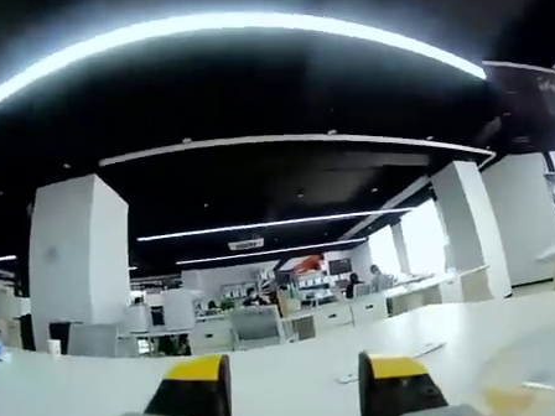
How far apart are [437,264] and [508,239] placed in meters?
1.638

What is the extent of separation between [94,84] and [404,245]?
19.826 feet

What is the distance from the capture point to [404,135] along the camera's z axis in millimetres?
3290

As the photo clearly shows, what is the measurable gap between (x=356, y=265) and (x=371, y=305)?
2.993 meters

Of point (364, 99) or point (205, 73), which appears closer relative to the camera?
point (205, 73)

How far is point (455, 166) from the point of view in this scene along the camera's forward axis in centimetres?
376.0

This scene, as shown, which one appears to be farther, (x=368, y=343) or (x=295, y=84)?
(x=295, y=84)

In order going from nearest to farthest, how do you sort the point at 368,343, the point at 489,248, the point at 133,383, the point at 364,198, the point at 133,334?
1. the point at 133,383
2. the point at 368,343
3. the point at 133,334
4. the point at 489,248
5. the point at 364,198

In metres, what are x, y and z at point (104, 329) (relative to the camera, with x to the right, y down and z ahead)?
(-1.026, 0.676, 1.159)

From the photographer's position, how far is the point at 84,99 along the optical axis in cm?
187.1

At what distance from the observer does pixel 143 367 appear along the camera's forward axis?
72.5cm

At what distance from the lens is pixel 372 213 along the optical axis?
5.395 metres

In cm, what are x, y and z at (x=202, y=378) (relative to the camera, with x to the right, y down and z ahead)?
(-2.8, 6.0, 7.7)

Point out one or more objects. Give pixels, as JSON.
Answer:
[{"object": "white table", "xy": [48, 409]}, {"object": "translucent storage box", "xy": [550, 372]}]

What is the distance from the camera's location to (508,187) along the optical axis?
3.340 m

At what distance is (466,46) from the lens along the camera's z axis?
62.67 inches

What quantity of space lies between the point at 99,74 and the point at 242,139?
1680 mm

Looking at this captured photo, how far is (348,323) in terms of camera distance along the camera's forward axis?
7.483 feet
